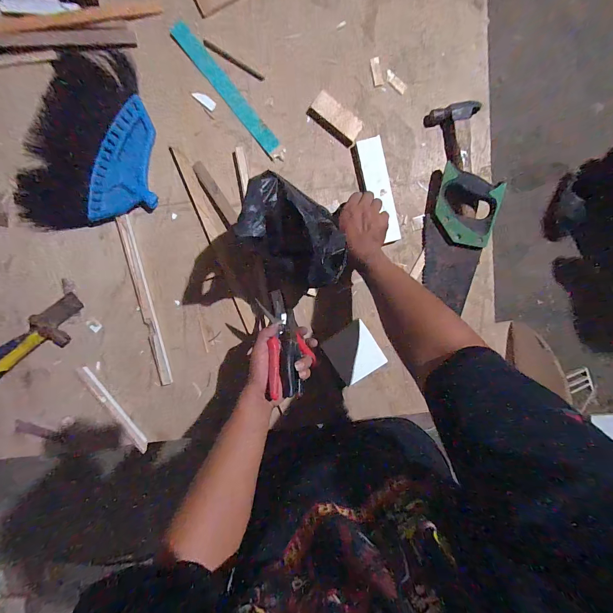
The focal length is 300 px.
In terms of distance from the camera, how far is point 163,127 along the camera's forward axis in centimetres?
55.7

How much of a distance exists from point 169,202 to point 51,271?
0.266 meters

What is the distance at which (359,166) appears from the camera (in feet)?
1.891

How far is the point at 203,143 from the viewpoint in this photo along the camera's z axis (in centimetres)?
56.6

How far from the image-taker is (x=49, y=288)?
58.4 cm

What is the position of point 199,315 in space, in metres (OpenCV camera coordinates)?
(-0.219, 0.018, 0.614)

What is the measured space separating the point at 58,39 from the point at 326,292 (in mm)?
662

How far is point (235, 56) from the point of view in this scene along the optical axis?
559 millimetres

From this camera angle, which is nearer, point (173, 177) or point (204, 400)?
point (173, 177)

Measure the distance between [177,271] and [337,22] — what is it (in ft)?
1.801

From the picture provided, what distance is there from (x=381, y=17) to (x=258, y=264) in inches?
19.74

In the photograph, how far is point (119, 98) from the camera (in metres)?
0.546

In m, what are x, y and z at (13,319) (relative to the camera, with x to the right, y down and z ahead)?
(-0.564, 0.025, 0.578)

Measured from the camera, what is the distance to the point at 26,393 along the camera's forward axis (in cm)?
59.9

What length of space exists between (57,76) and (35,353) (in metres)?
0.519

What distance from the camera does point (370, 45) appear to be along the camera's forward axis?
1.827 feet

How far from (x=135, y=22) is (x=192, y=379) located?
0.668 m

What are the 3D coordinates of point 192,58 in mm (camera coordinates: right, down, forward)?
(-209, -452, 548)

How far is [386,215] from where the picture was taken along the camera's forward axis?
55.5 centimetres

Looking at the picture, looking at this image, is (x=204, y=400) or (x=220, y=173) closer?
(x=220, y=173)
